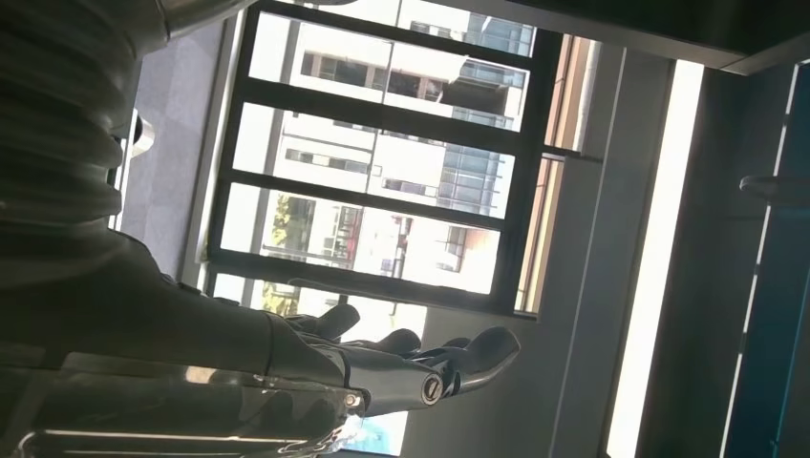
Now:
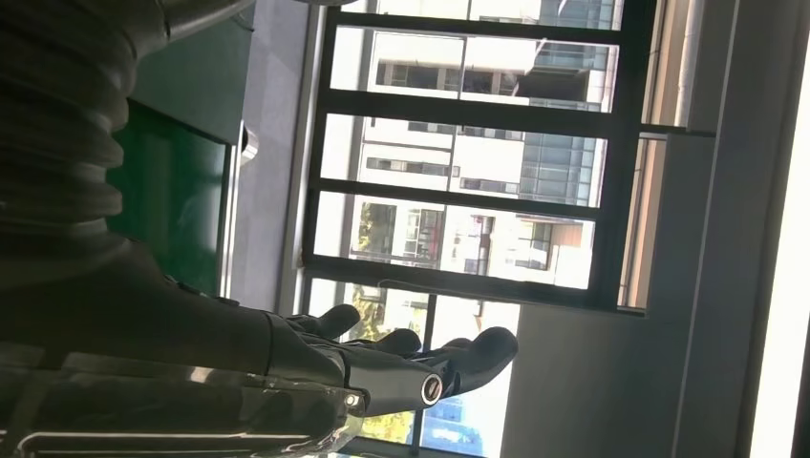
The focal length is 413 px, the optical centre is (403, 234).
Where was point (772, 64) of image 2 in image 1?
[649, 105]
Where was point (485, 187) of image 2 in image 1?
[406, 189]
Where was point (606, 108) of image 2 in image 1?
[517, 126]
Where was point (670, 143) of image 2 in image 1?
[566, 165]
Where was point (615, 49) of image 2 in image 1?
[527, 73]
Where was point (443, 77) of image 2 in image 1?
[372, 76]
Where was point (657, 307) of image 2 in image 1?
[547, 313]
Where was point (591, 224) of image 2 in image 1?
[497, 234]
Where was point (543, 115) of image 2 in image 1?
[460, 128]
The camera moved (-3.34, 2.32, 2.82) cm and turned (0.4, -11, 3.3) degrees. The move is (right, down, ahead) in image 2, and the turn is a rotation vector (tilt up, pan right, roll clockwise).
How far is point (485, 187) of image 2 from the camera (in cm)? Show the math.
Match in image 1: (406, 189)
Lens distortion: small
Corrected for the turn = (406, 189) rotated by (-0.4, 11, -3.3) degrees = (484, 189)
Disparity in y = 189 - 187 = 2 px, too small to triangulate
Depth by eye ≈ 274.6 cm
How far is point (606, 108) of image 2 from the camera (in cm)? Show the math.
Match in image 1: (517, 126)
Lens distortion: small
Corrected for the turn = (517, 126) rotated by (-0.4, 11, -3.3) degrees = (601, 112)
Disparity in x = 601 - 606 = -5 px, too small to triangulate
Depth by eye ≈ 264.9 cm
